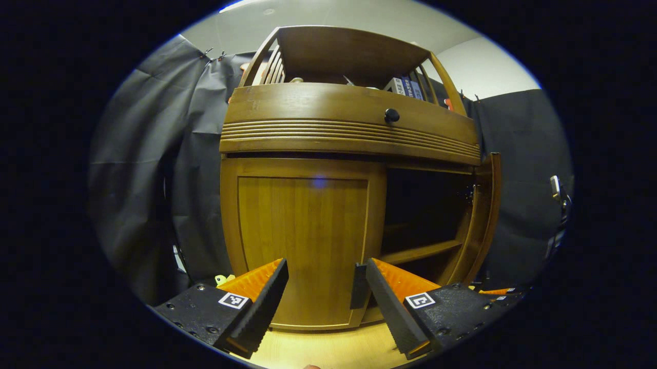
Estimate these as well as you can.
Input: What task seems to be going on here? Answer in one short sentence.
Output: The gripper seems to be opening or closing a wooden cabinet.
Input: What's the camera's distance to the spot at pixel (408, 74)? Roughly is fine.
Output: 489 millimetres from the camera.
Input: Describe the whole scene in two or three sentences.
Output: A wooden cabinet stands in front of dark grey hanging fabric, seen through a round fisheye view. Its right-hand door is open, showing a shelf inside, and a few items sit in the open section on top. Two black gripper fingers with orange inner parts reach in from the bottom of the view.
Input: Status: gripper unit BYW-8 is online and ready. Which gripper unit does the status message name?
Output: Unit BYW-8
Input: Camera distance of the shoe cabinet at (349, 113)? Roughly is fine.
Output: Roughly 223 millimetres.
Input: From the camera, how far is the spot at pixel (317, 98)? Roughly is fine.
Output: Around 216 millimetres.
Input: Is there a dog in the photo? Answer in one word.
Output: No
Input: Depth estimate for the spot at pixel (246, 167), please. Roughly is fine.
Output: The spot at pixel (246, 167) sits about 208 millimetres away.
